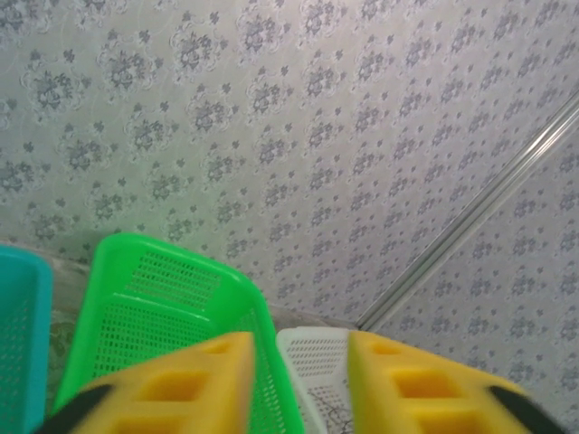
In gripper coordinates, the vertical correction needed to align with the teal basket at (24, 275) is 0.14 m down.
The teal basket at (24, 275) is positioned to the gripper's left.
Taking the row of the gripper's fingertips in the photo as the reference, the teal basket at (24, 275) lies above it.
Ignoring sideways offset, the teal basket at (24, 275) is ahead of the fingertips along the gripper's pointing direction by 0.23 m.
